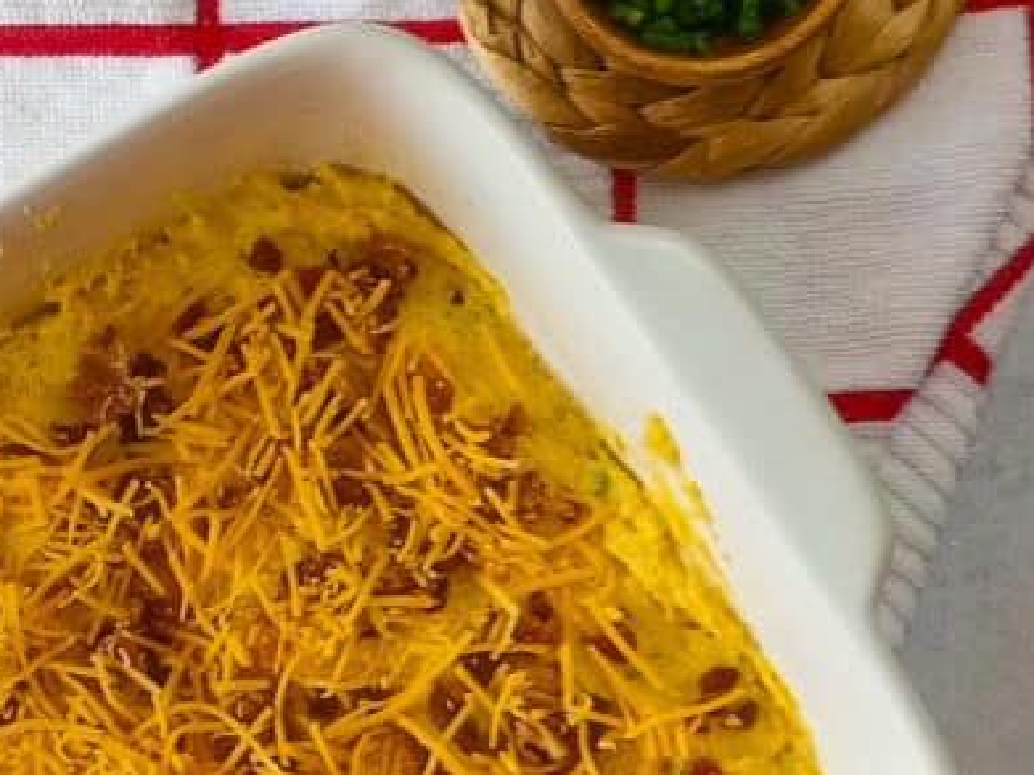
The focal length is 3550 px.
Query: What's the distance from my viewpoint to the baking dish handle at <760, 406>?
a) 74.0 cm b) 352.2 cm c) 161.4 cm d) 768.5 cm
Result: a
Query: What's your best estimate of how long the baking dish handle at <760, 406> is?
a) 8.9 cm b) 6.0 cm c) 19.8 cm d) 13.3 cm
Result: a
